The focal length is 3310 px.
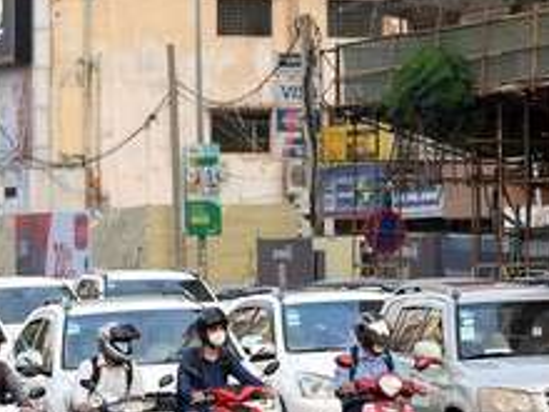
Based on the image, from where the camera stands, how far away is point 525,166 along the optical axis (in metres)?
51.7

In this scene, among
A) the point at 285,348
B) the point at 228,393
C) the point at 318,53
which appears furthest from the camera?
the point at 318,53

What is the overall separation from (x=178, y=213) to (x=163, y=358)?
4597cm

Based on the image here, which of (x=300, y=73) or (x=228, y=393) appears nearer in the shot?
(x=228, y=393)

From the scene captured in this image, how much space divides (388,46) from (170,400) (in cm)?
2916

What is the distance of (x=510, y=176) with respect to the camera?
55026mm

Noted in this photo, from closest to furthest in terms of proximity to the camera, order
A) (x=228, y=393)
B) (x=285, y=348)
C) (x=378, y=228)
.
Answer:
(x=228, y=393) → (x=285, y=348) → (x=378, y=228)

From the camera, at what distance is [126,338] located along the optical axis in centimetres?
2472

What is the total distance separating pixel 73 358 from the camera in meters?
28.1

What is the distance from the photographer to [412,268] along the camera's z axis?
57.2 metres

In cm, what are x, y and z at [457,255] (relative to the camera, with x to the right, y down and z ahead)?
(313, 85, 5644)

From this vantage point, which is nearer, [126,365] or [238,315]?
[126,365]

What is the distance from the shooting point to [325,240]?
67954 mm

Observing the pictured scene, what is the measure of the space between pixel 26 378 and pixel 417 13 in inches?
2106

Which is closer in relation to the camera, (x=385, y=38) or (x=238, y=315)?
(x=238, y=315)

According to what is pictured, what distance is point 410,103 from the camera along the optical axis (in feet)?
168

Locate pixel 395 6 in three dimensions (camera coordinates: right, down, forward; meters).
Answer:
(2.90, -4.78, 79.18)

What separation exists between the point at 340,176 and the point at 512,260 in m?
20.8

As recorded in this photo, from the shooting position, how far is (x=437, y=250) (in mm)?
56715

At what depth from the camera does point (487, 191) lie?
64217 millimetres

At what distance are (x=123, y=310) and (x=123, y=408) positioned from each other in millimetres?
4319

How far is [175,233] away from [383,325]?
170ft

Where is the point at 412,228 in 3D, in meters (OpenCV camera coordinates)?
(3.23, 0.52, 77.15)
